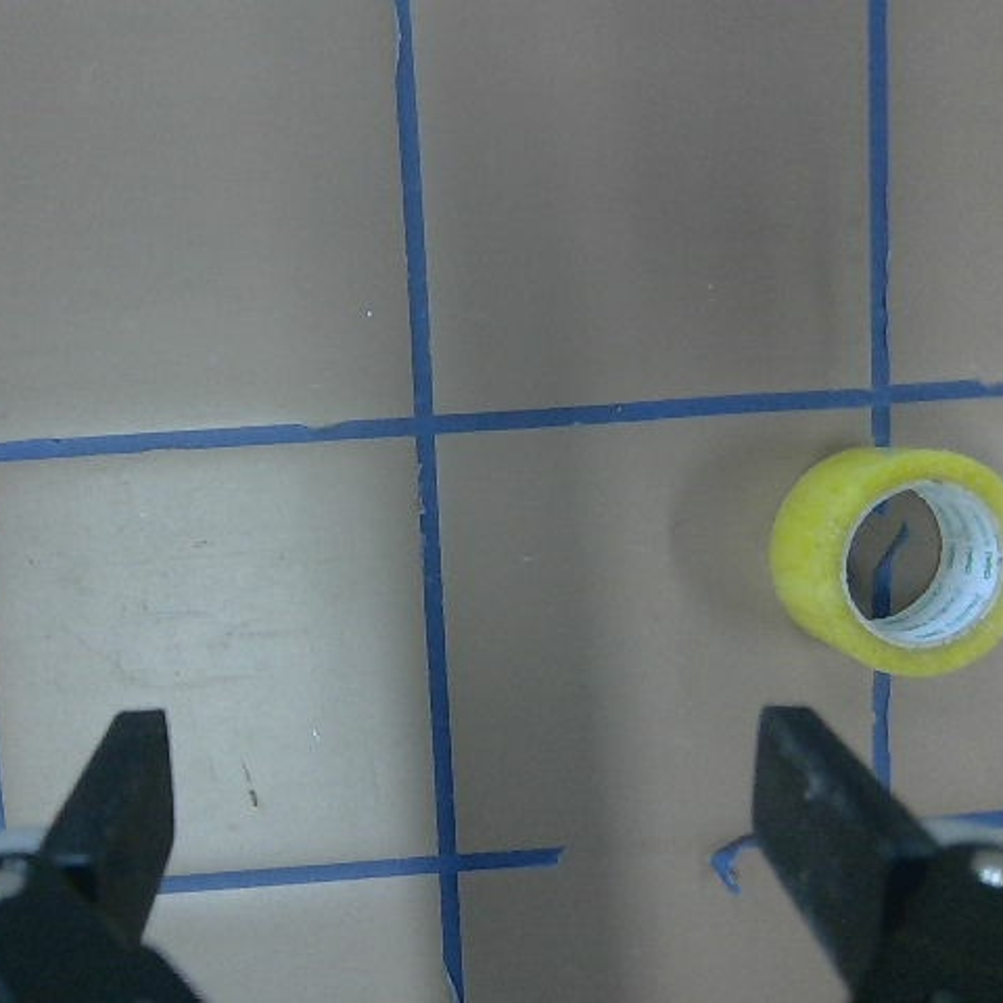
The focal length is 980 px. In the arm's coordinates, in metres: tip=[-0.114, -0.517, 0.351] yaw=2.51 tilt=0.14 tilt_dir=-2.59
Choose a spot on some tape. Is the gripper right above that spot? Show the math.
Tape: at (970, 604)
Going straight down, the gripper lands at: (392, 522)
Offset right in the picture ≈ 0.288 m
Offset up in the picture ≈ -0.042 m
Picture right, in the arm's axes = (cos(yaw), sin(yaw)) = (cos(2.51), sin(2.51)) = (-0.807, 0.590)
Picture up, in the arm's axes = (-sin(yaw), cos(yaw)) = (-0.590, -0.807)
Move = offset right × picture right + offset up × picture up = 0.288 × (-0.807, 0.590) + (-0.042) × (-0.590, -0.807) = (-0.208, 0.204) m
Goal = tip + move = (-0.114, -0.517) + (-0.208, 0.204) = (-0.322, -0.313) m
Distance to move = √((-0.208)² + 0.204²) = 0.291 m
Lined up (within 0.02 m)? 0.291 ≥ 0.02, so no
